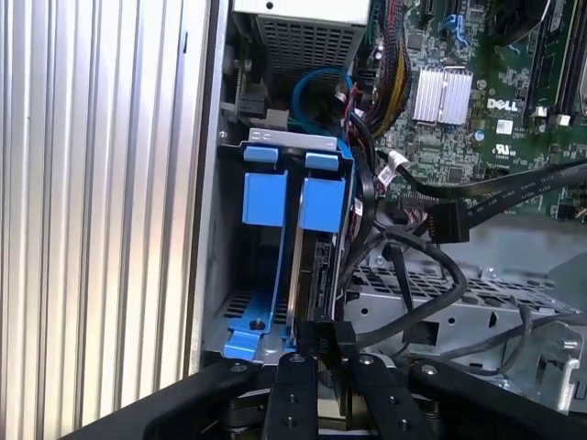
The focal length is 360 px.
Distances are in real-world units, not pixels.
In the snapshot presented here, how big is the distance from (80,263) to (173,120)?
0.164m

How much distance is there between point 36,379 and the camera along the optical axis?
0.361m

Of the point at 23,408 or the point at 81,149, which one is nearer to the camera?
the point at 81,149

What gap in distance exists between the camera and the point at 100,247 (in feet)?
1.130

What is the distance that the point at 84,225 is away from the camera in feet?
1.121

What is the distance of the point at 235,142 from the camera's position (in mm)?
197

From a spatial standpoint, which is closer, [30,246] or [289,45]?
[289,45]

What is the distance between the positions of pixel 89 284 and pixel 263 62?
0.275 metres

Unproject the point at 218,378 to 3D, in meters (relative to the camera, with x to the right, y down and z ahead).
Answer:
(-0.022, 0.044, 0.104)

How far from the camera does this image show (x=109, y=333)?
1.165 ft

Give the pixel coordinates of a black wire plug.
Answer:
(327,336)

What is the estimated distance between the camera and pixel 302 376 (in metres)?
0.104

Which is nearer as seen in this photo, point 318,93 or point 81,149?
point 318,93

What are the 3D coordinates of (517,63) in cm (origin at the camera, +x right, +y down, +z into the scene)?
(18.8, -13.5, 30.1)

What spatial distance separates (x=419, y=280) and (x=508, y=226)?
0.348ft

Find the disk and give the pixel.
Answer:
[304,266]

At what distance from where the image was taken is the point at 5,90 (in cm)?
32.9

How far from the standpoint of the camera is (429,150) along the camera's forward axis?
0.312 metres

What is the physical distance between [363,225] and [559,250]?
0.235 metres
